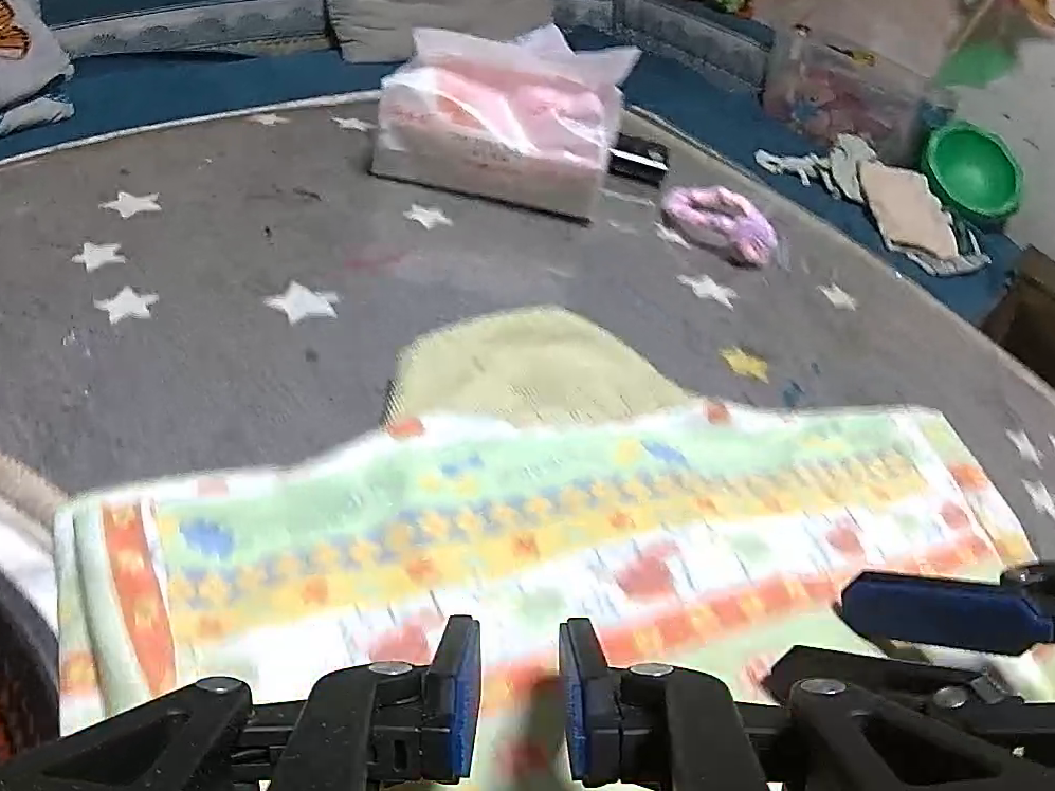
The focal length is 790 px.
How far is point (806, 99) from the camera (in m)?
1.677
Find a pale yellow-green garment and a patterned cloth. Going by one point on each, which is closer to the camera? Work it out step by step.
Pale yellow-green garment: at (546, 364), depth ≈ 27.6 cm
Patterned cloth: at (514, 538), depth ≈ 20.6 cm
Compare the depths: 20.6 < 27.6
Answer: patterned cloth
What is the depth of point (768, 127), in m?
1.691
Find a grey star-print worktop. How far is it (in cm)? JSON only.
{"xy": [197, 253], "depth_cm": 31.8}
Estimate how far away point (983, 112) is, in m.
1.528
